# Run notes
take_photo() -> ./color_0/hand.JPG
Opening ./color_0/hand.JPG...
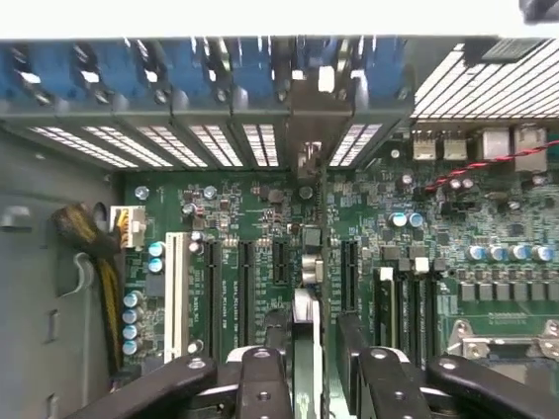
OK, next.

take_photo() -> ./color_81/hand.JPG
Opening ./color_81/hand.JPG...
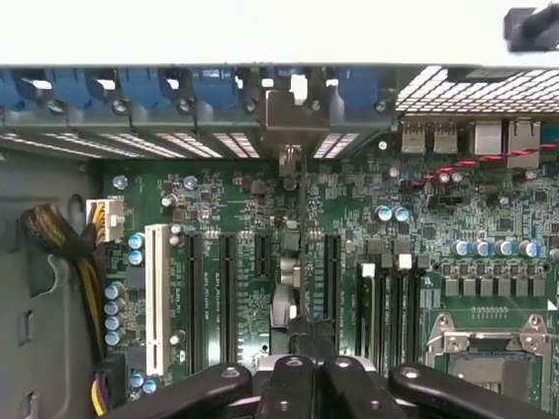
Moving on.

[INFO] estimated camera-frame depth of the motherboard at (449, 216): 22.8 centimetres
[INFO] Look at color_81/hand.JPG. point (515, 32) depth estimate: 8.0 centimetres
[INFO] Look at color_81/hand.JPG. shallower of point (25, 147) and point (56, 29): point (56, 29)
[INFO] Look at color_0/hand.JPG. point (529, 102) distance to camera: 17.6 centimetres
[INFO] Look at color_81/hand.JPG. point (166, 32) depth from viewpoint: 8.0 centimetres
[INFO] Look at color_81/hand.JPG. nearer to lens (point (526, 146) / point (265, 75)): point (265, 75)
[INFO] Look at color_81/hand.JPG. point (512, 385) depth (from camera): 22.9 centimetres
